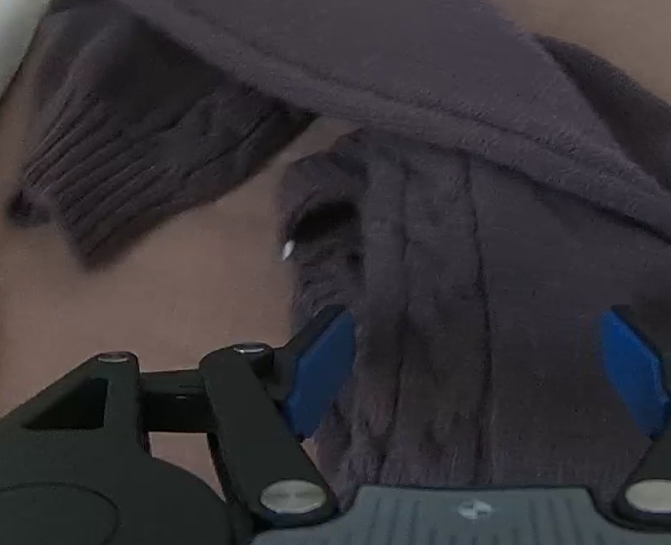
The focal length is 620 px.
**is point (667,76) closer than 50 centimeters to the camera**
Yes.

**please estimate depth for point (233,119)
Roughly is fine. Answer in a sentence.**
Point (233,119) is at a depth of 26 centimeters.

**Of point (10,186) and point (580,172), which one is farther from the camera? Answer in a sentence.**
Comparing point (10,186) and point (580,172), the more distant object is point (10,186).

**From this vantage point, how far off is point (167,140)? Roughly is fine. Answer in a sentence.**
Point (167,140) lies at roughly 26 centimeters from the camera.

